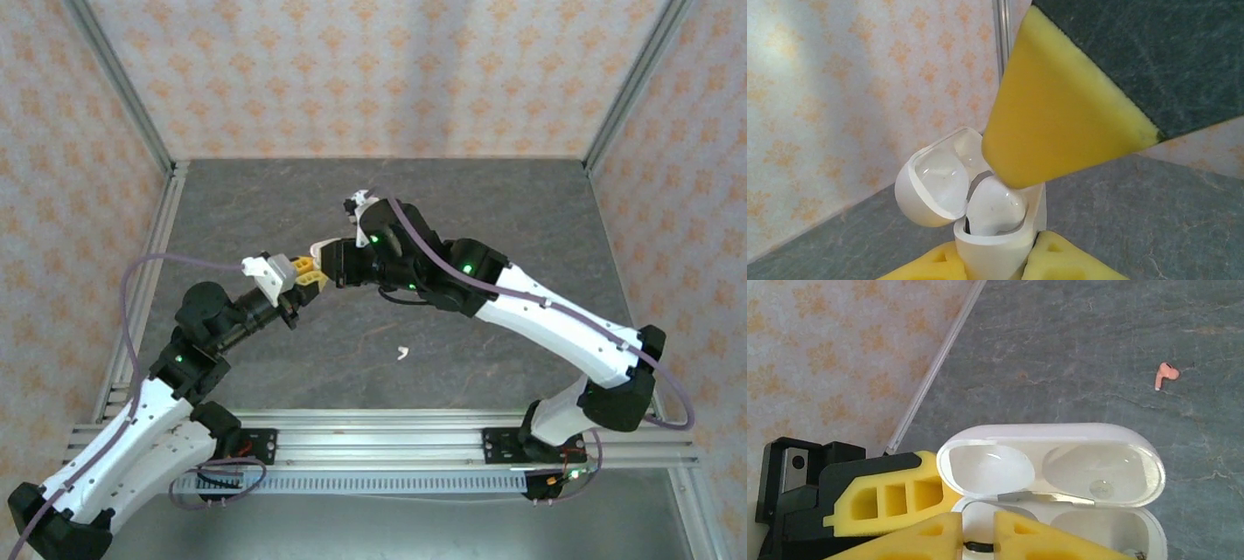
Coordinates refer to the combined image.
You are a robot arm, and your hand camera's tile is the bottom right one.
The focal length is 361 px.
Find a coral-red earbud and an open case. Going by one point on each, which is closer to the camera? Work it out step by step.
Coral-red earbud: at (1165, 371), depth: about 40.7 cm
Open case: at (1106, 529), depth: about 9.7 cm
Depths: 9.7 < 40.7
Closer to the camera: open case
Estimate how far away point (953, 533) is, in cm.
7.7
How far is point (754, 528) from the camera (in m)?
0.14
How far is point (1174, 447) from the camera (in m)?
0.38
